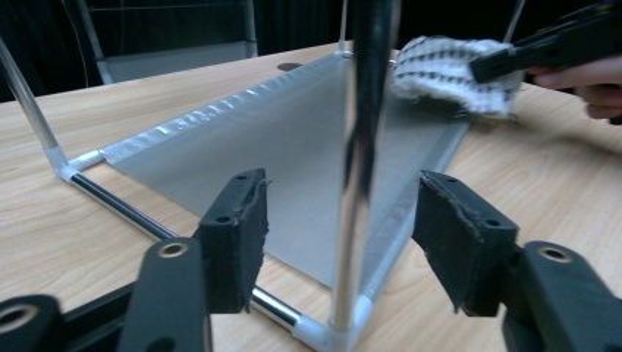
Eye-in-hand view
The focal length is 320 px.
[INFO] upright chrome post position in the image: 360,167
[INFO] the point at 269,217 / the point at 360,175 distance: 0.142m
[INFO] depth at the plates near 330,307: no plates in this image
